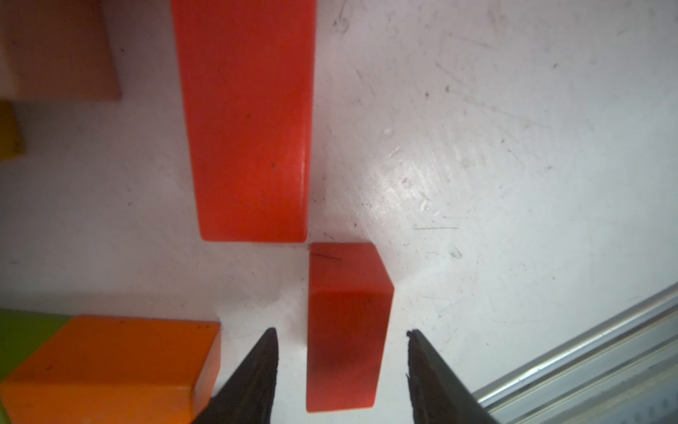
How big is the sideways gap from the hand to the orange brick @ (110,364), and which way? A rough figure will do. left: 9 centimeters
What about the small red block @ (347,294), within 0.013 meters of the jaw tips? no
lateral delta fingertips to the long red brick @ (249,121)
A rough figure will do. left: 2 centimeters
